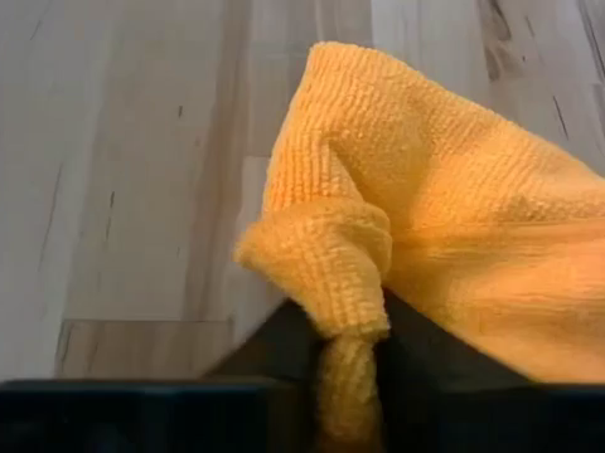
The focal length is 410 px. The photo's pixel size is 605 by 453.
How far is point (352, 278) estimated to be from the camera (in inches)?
3.19

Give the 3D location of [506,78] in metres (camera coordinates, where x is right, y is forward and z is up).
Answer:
(0.074, 0.147, 0.054)

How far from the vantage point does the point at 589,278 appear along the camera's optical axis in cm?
10.0

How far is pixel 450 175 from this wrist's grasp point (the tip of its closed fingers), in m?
0.04

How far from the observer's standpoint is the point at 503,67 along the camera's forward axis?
0.487 feet

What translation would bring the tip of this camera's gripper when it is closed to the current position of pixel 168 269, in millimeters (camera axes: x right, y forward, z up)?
(-48, 1, 9)

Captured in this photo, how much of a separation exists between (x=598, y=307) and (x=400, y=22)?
113mm

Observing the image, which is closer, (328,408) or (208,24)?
(328,408)

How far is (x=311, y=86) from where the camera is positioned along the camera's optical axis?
10.9 centimetres

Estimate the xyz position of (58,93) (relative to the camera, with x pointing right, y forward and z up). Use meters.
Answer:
(-0.071, 0.120, 0.039)

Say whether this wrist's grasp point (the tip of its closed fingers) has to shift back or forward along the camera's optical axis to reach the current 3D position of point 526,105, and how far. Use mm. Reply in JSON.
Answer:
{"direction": "forward", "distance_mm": 36}

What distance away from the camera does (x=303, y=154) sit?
0.325 feet

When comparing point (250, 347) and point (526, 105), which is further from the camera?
point (526, 105)

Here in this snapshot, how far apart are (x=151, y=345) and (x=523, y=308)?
94mm

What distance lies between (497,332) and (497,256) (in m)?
0.02

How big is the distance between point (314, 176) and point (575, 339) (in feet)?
0.25

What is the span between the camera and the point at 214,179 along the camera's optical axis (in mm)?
119

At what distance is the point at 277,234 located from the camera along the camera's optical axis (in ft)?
0.29

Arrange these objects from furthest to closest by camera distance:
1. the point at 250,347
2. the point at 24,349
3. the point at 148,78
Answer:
the point at 148,78 > the point at 24,349 > the point at 250,347

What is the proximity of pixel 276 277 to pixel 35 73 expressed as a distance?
3.88 inches

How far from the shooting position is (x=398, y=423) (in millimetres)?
72

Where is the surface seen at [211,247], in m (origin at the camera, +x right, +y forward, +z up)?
(-0.025, 0.113, -0.006)

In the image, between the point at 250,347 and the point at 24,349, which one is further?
the point at 24,349

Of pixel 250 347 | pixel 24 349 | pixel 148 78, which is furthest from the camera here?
pixel 148 78

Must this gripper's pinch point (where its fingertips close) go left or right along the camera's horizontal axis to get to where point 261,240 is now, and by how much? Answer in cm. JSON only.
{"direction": "left", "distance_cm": 2.1}

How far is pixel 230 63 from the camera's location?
0.13 metres
